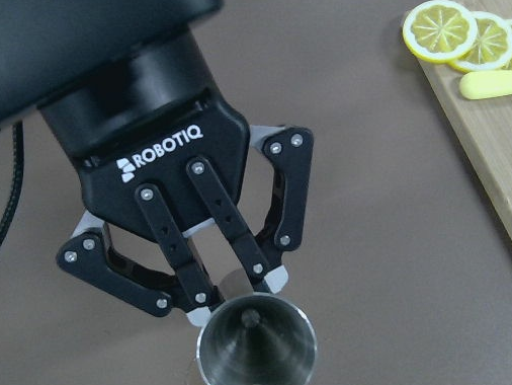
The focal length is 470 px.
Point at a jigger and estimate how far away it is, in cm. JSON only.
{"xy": [257, 341], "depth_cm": 22.0}
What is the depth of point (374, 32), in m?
0.423
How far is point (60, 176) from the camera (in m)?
0.404
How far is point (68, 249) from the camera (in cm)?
20.6
